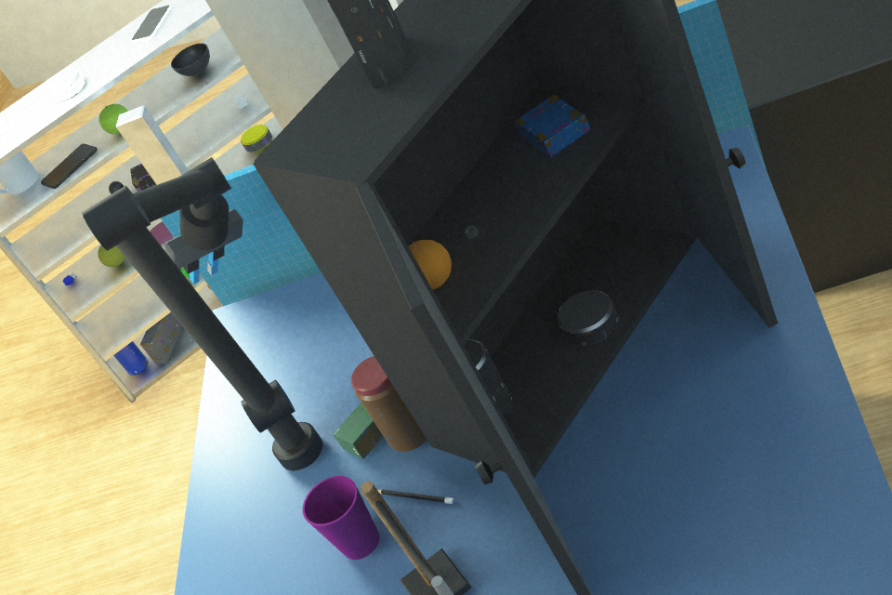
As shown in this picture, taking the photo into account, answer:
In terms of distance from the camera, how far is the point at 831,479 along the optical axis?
156.3cm

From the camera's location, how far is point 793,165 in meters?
2.619

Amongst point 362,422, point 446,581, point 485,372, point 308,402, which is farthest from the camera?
point 308,402

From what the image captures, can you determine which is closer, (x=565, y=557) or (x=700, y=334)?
(x=565, y=557)

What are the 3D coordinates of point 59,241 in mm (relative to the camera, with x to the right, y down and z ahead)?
(-1003, -146, 3334)

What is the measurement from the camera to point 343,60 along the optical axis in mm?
2953

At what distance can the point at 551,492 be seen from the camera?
67.58 inches

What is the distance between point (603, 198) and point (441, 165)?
1.144ft

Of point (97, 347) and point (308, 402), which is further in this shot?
point (97, 347)

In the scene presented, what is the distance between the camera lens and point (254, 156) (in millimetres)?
3567

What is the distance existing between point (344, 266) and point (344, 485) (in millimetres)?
344

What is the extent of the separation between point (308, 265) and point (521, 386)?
2.053 feet

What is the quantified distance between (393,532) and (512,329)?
1.531 feet

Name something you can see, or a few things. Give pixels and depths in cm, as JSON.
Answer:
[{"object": "can", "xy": [587, 317], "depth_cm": 185.4}, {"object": "box", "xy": [552, 125], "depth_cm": 176.0}]

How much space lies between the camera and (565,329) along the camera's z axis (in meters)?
1.858

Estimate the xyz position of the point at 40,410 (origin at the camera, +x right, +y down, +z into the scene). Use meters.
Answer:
(-1.167, 0.325, 3.693)

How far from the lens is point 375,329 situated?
1665mm

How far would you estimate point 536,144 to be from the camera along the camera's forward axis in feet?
5.834
